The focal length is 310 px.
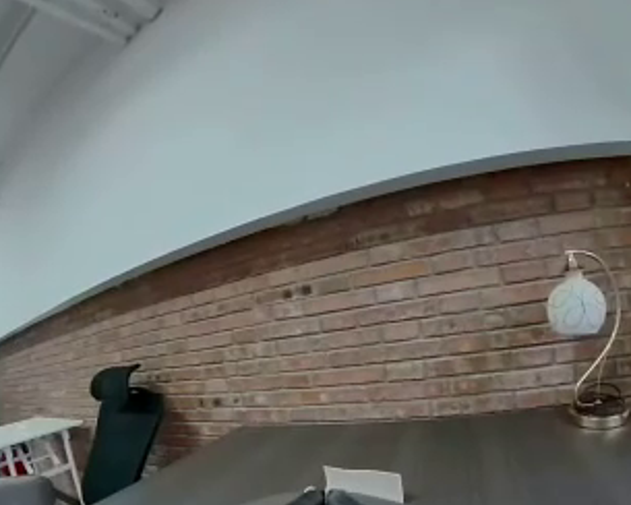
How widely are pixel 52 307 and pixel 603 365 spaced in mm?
2479

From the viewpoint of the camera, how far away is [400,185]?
86.9 centimetres

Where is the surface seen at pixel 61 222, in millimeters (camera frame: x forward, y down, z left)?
(1562, -252, 1421)

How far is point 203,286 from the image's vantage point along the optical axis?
3.950 feet

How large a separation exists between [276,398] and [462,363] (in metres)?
0.632

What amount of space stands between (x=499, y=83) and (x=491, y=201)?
1.055 ft

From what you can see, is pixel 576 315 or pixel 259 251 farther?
pixel 259 251

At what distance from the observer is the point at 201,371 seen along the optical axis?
114.9cm

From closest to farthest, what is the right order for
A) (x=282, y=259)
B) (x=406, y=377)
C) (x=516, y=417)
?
(x=516, y=417) → (x=406, y=377) → (x=282, y=259)

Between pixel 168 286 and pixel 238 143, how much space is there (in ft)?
2.163

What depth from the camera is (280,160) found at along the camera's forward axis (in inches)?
38.63

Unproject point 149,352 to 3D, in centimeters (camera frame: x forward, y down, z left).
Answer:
(129.6, 42.3, 76.9)

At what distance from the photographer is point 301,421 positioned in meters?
0.942

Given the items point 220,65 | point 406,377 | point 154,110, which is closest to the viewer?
point 406,377

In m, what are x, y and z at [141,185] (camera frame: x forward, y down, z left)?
(1.256, -0.305, 0.709)

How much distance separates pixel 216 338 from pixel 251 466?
0.592 m

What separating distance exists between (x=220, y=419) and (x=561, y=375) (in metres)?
1.192

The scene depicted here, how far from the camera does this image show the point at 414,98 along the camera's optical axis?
33.37 inches

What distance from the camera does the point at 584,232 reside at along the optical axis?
72.8 cm

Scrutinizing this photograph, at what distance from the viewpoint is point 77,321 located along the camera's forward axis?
161.5cm

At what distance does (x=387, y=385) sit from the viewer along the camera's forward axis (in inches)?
33.60

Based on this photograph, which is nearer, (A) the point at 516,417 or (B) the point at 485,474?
(B) the point at 485,474

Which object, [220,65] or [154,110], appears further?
[154,110]
